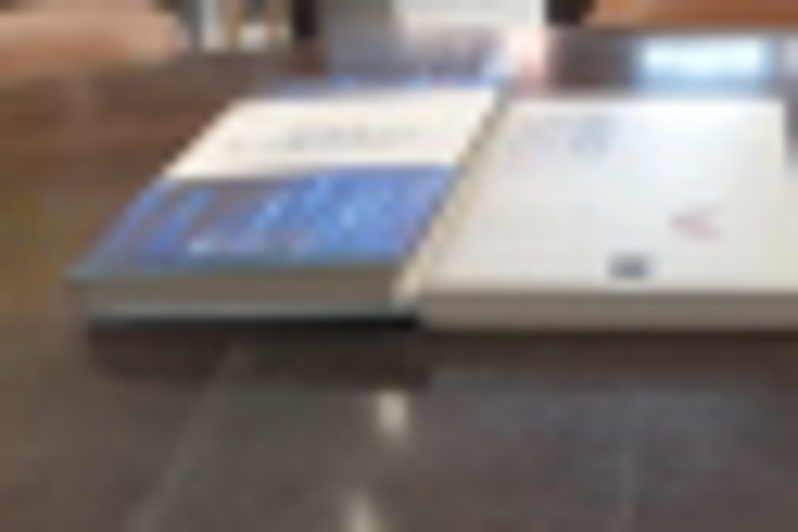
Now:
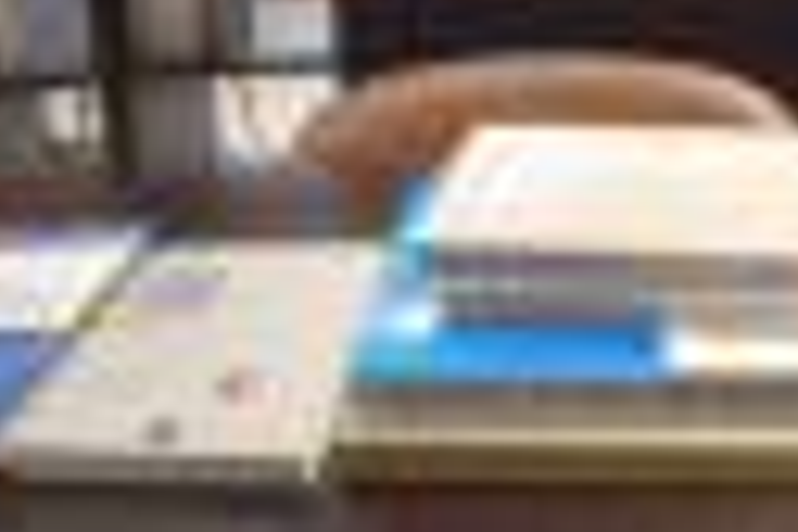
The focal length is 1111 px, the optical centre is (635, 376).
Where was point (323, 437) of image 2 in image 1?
out of view
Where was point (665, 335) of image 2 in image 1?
out of view
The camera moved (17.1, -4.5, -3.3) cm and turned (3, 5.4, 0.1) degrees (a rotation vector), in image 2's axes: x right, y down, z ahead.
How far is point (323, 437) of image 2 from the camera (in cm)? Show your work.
In image 1: out of view, so can't triangulate
Depth ≈ 48.1 cm
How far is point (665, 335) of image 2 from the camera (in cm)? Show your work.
In image 1: out of view, so can't triangulate
Depth ≈ 48.9 cm
